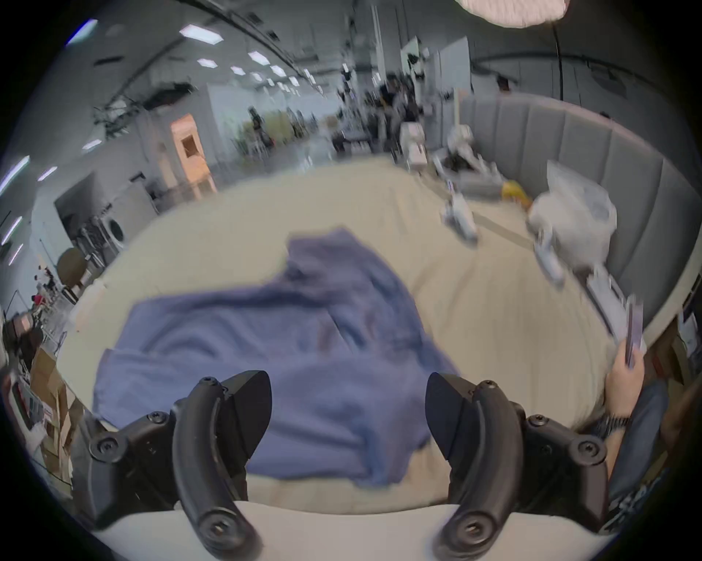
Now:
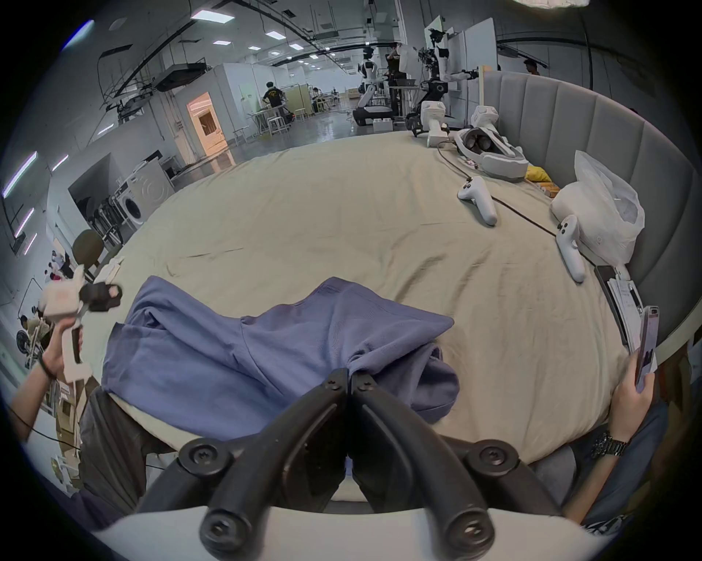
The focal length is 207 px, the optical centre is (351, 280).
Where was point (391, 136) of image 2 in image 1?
[370, 161]
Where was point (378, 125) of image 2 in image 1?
[357, 149]
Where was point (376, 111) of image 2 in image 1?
[354, 136]
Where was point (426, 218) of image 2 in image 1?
[413, 239]
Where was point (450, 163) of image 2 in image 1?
[431, 185]
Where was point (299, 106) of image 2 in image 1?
[279, 131]
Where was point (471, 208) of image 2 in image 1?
[453, 226]
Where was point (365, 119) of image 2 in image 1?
[343, 144]
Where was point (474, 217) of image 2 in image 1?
[457, 234]
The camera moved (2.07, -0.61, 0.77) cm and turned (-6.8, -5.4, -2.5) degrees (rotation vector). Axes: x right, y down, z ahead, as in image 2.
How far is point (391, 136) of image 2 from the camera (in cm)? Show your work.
Same point in image 1: (370, 161)
Lens distortion: too large to triangulate
Depth ≈ 75.8 cm
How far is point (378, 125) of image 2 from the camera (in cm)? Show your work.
Same point in image 1: (357, 149)
Lens distortion: too large to triangulate
Depth ≈ 266.0 cm
